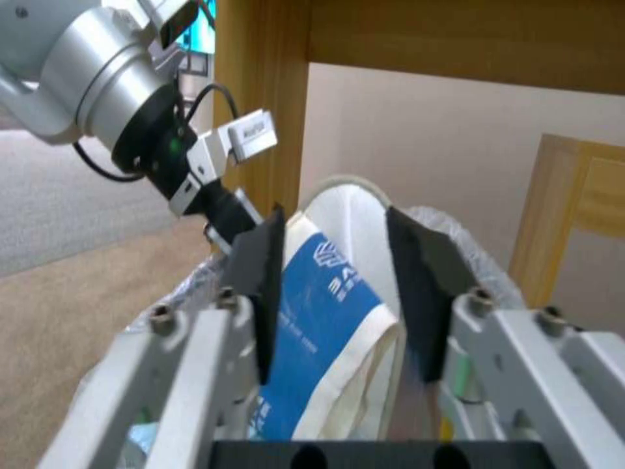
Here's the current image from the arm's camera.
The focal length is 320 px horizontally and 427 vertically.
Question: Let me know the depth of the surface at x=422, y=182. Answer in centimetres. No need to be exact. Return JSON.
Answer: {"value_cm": 114}

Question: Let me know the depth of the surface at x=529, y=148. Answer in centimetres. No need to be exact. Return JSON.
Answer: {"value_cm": 96}

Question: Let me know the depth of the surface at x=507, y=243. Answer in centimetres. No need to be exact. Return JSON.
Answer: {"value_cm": 103}

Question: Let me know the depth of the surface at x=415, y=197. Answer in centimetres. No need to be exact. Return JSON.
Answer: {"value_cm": 116}

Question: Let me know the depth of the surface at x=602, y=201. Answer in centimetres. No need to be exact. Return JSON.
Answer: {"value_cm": 43}

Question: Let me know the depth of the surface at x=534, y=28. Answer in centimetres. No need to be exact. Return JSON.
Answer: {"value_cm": 73}

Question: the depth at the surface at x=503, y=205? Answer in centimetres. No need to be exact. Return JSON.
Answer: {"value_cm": 102}

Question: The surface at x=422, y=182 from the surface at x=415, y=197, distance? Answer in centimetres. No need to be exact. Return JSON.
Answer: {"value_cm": 5}

